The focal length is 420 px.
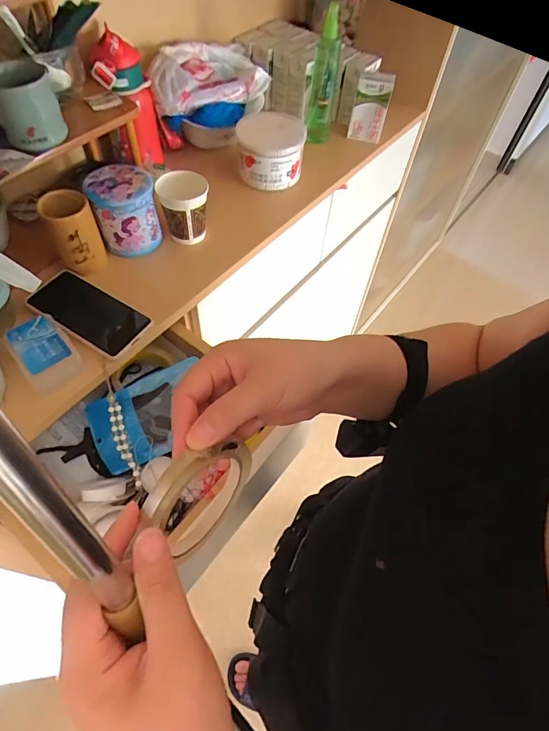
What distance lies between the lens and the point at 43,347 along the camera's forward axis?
0.492 metres

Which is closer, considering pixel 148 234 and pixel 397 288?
pixel 148 234

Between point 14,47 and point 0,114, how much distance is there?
94 millimetres

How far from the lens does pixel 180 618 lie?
0.220 metres

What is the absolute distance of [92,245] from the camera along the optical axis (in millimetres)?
568

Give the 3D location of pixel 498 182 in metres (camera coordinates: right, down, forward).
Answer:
(1.228, -1.005, 2.287)

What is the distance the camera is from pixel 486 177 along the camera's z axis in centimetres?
217.8

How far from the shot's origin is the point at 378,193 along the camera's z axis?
0.951 metres

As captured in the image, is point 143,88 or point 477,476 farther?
point 143,88

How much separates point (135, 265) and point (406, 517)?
19.99 inches

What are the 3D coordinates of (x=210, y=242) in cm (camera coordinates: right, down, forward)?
(-10.5, -20.3, 68.7)

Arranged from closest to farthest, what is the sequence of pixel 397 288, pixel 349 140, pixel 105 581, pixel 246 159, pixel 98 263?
pixel 105 581
pixel 98 263
pixel 246 159
pixel 349 140
pixel 397 288

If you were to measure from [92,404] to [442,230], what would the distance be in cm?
191.9

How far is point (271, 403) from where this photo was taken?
287mm

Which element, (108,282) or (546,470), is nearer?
(546,470)

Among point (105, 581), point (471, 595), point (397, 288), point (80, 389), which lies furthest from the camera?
point (397, 288)

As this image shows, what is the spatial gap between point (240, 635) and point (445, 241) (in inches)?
73.96

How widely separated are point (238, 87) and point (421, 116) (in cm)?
41.3

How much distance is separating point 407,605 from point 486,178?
2.390 metres

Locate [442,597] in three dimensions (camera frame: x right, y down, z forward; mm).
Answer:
(141, 194, 349)

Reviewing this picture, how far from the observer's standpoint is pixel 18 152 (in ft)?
1.596

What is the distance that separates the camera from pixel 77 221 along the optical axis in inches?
20.80

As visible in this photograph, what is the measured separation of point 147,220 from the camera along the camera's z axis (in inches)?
23.16
